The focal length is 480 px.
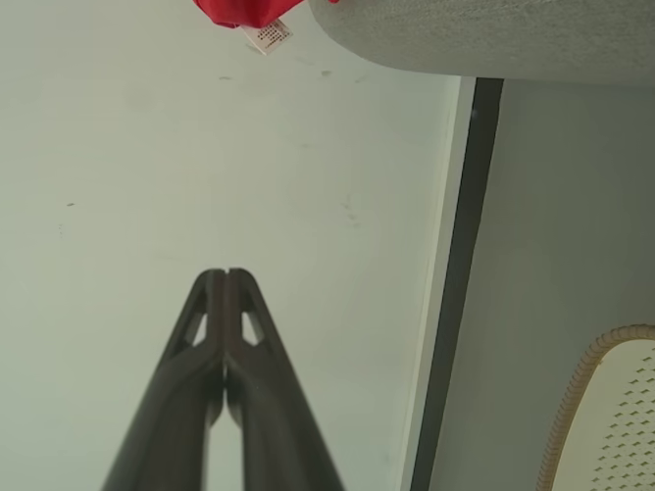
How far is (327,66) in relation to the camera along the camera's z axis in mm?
606

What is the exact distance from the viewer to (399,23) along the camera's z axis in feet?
1.05

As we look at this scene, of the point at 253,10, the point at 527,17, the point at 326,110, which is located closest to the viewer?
the point at 527,17

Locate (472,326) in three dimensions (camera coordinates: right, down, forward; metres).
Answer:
(0.225, 0.130, 0.787)

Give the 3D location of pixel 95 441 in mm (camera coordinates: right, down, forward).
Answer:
(-381, 327, 720)

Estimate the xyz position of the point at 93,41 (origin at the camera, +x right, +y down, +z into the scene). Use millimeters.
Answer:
(-268, -238, 523)

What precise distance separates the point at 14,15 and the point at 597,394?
69.2 centimetres

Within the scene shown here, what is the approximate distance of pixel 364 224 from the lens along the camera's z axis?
2.294ft

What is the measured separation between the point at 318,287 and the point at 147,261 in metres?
0.25

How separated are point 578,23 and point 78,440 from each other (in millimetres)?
825

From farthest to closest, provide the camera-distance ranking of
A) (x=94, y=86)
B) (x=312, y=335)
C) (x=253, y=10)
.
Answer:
1. (x=312, y=335)
2. (x=94, y=86)
3. (x=253, y=10)

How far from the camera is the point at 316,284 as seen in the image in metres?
0.72

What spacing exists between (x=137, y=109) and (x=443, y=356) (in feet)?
2.00

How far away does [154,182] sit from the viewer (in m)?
0.60

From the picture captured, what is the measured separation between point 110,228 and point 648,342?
1.899 ft

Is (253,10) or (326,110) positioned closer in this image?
(253,10)

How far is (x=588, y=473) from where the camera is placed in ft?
1.53

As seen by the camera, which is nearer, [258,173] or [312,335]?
[258,173]

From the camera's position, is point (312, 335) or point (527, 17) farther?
point (312, 335)

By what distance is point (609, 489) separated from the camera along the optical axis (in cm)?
47.7

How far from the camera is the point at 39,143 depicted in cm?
54.5

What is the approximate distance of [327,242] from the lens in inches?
27.38

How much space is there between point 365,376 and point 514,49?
2.067 ft
